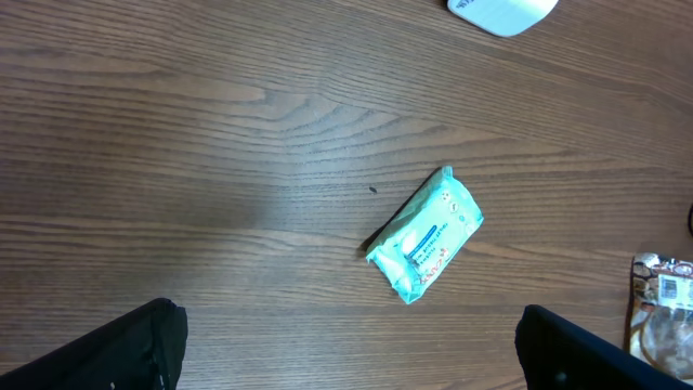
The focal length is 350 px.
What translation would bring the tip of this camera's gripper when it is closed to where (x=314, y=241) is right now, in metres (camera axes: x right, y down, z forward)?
(-0.030, 0.009, 0.236)

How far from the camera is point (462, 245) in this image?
0.359 metres

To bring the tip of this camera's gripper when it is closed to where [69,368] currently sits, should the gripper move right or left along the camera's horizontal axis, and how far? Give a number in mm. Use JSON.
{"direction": "left", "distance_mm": 47}

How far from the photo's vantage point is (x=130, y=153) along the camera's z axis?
10.85 inches

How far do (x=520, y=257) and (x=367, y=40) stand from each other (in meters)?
0.299

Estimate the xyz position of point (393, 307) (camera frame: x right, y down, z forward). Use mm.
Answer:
(48, 116, 365)

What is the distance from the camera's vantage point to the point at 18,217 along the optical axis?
0.256 meters

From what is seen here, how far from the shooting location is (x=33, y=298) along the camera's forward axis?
0.865 ft

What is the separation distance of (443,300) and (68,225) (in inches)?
13.86

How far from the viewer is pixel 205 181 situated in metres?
0.295

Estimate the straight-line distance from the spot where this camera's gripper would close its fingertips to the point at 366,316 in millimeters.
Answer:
276

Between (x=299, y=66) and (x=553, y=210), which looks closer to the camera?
(x=299, y=66)

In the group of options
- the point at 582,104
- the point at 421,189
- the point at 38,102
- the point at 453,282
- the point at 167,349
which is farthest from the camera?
the point at 582,104

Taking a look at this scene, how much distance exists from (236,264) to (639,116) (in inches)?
20.89

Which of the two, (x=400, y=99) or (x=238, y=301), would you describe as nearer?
(x=238, y=301)

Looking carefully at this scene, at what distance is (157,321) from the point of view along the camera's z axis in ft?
0.283

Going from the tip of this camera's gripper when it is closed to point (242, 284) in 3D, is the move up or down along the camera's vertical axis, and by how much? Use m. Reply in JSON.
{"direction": "down", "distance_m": 0.045}

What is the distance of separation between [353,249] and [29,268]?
0.258 m

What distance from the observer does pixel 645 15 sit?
0.445 metres

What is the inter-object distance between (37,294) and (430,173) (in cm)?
35.0

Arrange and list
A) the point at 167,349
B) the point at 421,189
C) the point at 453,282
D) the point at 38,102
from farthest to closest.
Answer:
the point at 453,282 → the point at 421,189 → the point at 38,102 → the point at 167,349

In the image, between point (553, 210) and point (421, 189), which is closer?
point (421, 189)

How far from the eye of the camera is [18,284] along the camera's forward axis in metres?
0.260

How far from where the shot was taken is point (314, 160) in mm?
324

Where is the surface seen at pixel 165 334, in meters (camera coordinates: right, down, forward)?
(-0.047, 0.036, 0.090)

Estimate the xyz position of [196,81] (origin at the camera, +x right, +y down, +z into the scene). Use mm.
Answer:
(-124, -93, 286)

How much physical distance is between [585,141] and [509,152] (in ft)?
0.388
